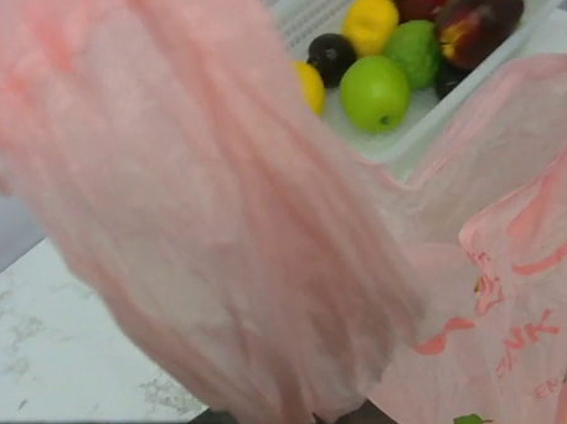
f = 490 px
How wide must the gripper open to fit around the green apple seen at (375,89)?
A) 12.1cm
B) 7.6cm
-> B
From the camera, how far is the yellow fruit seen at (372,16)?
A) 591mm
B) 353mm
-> A
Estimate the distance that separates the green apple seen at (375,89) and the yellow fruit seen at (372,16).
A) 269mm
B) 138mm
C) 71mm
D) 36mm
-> B
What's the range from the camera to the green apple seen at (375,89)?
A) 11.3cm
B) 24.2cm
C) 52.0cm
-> C
